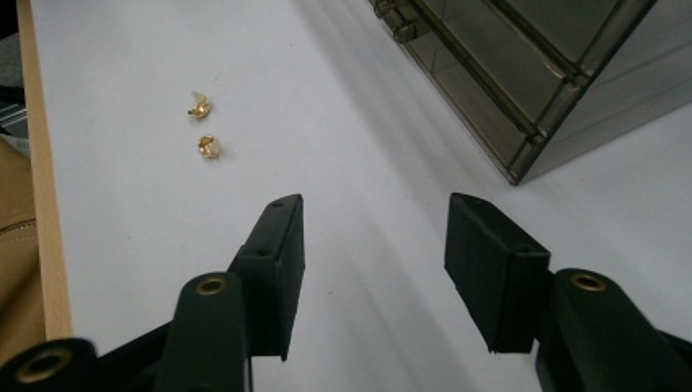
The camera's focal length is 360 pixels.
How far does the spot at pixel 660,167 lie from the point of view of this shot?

6.8 inches.

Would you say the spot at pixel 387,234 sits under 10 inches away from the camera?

Yes.

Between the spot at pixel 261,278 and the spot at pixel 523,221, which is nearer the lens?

The spot at pixel 261,278.

